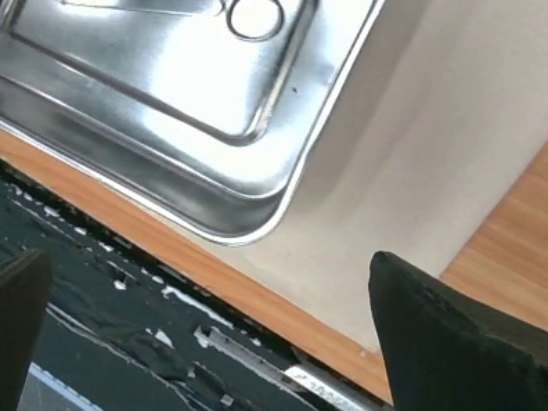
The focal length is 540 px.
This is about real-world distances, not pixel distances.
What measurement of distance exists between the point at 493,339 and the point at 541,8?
196mm

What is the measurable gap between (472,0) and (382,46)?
0.137ft

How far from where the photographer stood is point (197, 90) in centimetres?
28.0

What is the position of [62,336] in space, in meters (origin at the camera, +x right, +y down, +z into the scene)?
(-0.144, 0.090, 0.357)

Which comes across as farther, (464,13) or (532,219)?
(532,219)

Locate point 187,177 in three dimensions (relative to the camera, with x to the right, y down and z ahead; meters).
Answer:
(-0.047, -0.015, 0.292)

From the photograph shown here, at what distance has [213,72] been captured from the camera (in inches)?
10.83

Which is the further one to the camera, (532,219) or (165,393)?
(165,393)

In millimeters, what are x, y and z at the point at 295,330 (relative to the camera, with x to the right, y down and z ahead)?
(12, 72, 314)

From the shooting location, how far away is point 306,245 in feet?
0.96

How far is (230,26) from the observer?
0.869ft

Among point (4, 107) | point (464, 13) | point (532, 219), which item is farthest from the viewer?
point (4, 107)

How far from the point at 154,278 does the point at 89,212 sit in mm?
58

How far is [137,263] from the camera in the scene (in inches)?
12.98

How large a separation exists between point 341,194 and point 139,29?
0.14 metres

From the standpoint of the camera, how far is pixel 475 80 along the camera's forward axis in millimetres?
249

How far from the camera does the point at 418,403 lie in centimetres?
11.6

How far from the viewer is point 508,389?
80 millimetres

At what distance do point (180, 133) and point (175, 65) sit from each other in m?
0.04

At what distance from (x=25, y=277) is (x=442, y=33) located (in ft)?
0.67

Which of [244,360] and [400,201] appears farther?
[244,360]

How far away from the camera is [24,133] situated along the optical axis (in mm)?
264

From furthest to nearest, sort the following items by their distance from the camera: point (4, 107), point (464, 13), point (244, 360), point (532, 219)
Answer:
point (244, 360) → point (4, 107) → point (532, 219) → point (464, 13)
